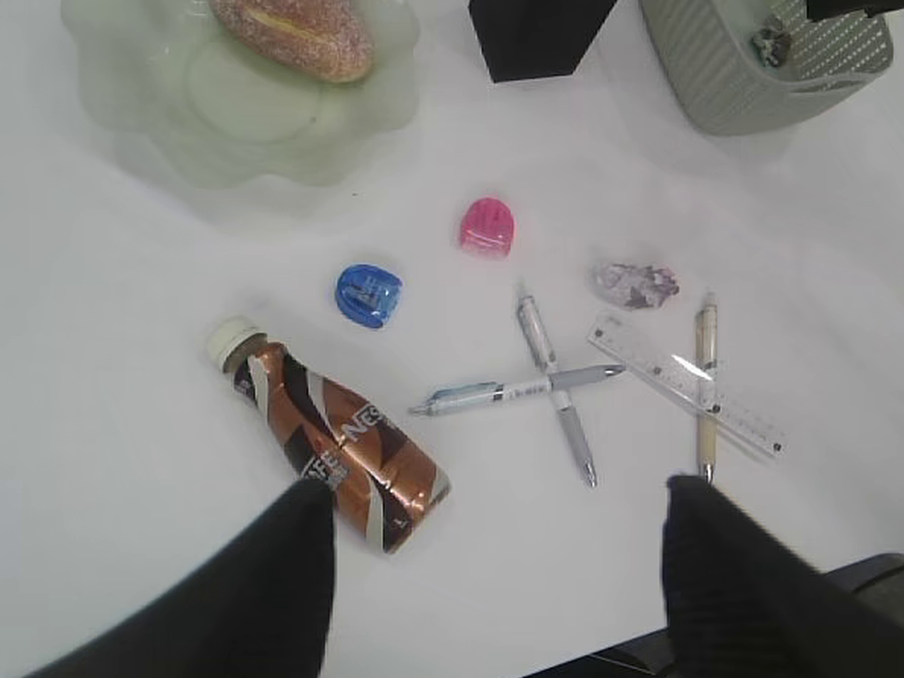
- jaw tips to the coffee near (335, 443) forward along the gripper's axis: 0.263 m
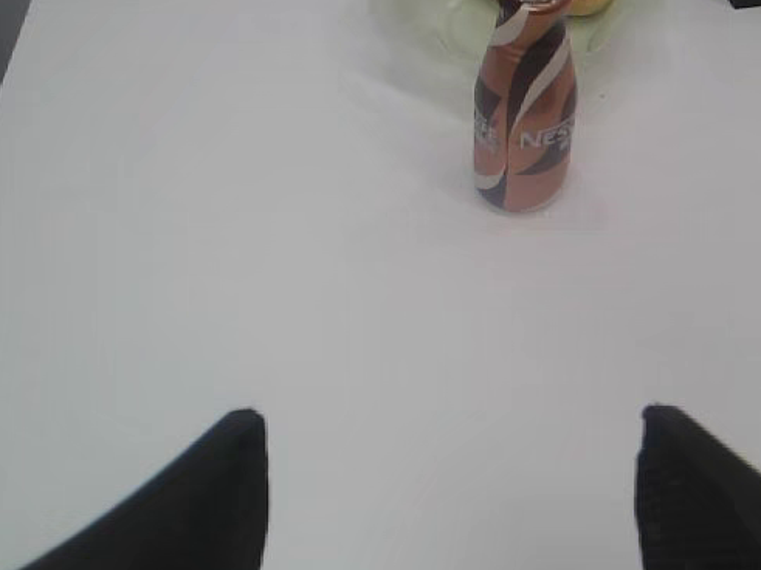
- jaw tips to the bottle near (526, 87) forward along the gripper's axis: 0.300 m
